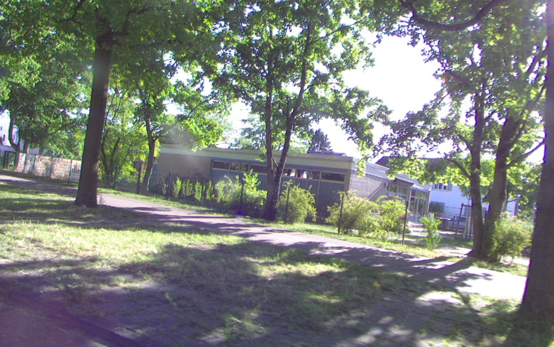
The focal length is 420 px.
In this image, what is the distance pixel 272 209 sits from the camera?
18.7 metres

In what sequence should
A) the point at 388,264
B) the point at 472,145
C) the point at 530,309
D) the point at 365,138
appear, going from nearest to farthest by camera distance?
the point at 530,309
the point at 388,264
the point at 472,145
the point at 365,138

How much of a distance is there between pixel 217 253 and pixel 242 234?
374 cm

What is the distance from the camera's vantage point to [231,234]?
1212 centimetres

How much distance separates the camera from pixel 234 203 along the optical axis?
19.9m

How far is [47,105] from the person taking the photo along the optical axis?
30.6 meters

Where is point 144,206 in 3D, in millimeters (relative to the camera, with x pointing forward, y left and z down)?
(17610, 5583, 1363)

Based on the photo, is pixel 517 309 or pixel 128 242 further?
pixel 128 242

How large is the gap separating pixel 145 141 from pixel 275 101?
11198 mm

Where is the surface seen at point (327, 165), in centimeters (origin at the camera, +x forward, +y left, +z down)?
(2459, -299, -45)

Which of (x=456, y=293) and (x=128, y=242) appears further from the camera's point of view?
(x=128, y=242)

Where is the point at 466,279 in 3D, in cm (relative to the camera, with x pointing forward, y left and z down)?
(943, -433, 232)

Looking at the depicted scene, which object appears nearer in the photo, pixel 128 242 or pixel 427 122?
pixel 128 242

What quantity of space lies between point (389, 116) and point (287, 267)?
528 inches

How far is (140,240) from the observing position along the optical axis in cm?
853

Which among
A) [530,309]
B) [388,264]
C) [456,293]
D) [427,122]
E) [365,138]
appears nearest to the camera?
[530,309]

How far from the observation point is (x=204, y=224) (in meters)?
14.0

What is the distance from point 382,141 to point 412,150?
1.38 metres

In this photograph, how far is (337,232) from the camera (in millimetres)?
17776

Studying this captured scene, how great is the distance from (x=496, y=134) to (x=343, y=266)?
11.4m

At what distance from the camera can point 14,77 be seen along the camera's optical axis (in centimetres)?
2343

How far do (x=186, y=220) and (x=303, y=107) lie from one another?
9.09 m

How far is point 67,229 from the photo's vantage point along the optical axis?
893 cm
